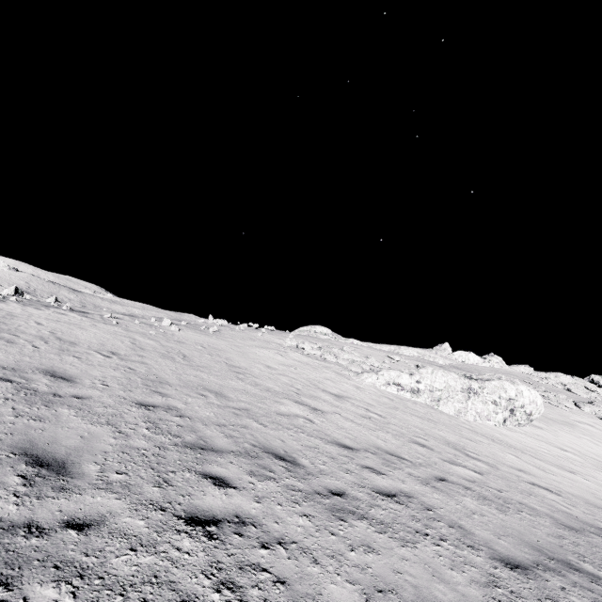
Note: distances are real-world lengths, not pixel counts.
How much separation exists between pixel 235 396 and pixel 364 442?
4.41 m

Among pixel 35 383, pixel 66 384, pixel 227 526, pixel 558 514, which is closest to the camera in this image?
pixel 227 526

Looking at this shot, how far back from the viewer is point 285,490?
17.4 ft

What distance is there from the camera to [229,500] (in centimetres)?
452

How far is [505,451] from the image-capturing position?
13.4 metres

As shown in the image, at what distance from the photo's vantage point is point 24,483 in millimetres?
3674

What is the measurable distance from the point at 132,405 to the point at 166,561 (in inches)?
179

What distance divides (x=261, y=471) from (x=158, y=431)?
2.27m

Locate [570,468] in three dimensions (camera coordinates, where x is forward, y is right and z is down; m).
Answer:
(13.80, 12.36, 7.70)

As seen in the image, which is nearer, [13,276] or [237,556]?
[237,556]

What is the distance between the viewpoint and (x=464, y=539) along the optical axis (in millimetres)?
5441

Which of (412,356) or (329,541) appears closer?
(329,541)

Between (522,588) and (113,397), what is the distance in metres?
8.43

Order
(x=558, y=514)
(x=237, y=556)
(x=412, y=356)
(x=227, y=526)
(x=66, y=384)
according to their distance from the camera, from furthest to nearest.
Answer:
(x=412, y=356), (x=558, y=514), (x=66, y=384), (x=227, y=526), (x=237, y=556)

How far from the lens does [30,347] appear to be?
905 cm

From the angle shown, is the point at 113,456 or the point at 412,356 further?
the point at 412,356

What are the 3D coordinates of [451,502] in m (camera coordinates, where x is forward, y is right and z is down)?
(6.90, 3.46, 4.62)

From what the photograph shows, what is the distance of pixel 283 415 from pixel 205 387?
2836 mm

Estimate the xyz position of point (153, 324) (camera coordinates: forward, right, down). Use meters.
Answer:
(19.33, -9.45, 1.54)

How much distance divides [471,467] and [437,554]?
6.45 metres

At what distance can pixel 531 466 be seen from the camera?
40.8 ft

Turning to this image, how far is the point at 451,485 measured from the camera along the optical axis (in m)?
7.96

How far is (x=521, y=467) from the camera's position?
11.7 metres
